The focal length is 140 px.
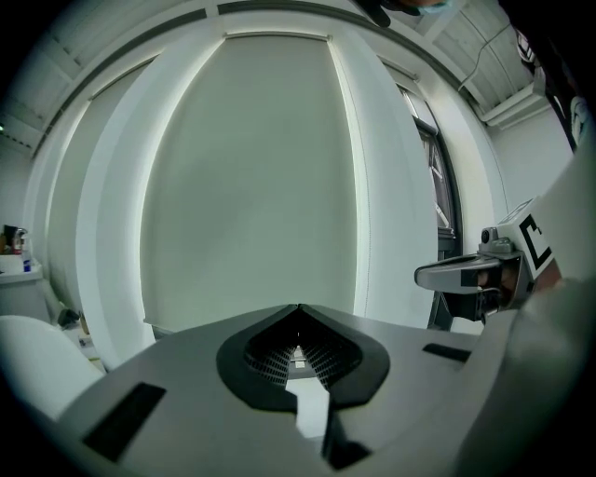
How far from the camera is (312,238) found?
459 mm

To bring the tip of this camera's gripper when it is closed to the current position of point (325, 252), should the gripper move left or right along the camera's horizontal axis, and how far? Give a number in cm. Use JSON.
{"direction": "right", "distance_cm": 8.5}

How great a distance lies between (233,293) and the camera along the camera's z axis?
1.403ft

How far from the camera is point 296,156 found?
46.1 cm

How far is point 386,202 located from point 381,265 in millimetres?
196

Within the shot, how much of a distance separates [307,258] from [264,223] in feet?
0.600

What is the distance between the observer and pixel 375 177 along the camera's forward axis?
415 mm

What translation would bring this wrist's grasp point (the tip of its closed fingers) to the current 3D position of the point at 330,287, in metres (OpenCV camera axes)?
(0.104, 0.122, 0.353)

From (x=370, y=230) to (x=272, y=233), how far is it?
32.7 cm

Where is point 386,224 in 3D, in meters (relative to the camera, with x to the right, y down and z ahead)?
(0.272, -0.039, 0.386)

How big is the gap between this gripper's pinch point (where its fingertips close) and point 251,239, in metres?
0.366

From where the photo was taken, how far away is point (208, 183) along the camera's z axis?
429 millimetres

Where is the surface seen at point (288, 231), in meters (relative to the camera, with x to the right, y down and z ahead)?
(-0.030, -0.017, 0.451)

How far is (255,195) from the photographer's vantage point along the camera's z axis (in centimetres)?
44.3

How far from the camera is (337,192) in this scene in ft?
1.546

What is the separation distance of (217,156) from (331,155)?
0.423 m

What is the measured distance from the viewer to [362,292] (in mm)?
457

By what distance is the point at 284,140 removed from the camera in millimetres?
459

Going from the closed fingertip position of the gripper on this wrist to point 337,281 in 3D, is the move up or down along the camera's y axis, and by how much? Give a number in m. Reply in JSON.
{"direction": "down", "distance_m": 0.103}

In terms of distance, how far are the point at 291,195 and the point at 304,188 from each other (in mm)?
50

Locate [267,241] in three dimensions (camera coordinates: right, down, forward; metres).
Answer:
(-0.096, 0.016, 0.444)

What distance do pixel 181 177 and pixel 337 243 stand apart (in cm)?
62.8
